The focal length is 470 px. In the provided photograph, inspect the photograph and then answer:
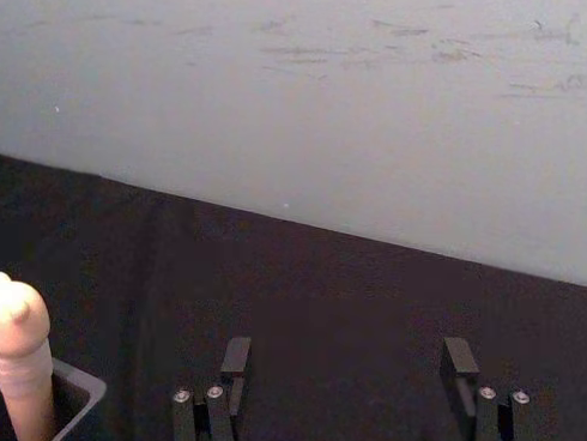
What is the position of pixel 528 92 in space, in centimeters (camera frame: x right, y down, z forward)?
(15.7, -8.5, 30.1)

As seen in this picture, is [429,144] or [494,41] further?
[429,144]

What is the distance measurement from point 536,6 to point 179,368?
0.322m

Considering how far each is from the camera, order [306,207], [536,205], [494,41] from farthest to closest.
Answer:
[306,207] → [536,205] → [494,41]

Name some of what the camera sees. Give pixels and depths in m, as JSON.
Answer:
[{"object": "spoon handle", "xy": [14, 346], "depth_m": 0.151}]

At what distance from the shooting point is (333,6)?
33.4 centimetres

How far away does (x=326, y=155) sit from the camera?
0.403 metres

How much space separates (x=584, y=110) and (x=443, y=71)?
9.5 cm

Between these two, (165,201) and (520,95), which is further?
(165,201)

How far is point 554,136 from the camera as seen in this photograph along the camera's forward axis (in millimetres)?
307

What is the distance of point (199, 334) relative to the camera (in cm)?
33.8

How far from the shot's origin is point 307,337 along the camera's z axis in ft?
1.076

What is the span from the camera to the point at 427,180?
37.0 cm

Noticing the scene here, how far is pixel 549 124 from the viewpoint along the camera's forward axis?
0.305 meters

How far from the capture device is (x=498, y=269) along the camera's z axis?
0.366 meters

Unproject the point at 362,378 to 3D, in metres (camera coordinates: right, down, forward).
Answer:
(0.044, 0.099, 0.298)

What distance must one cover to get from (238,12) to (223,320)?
239 mm

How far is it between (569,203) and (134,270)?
34.3cm
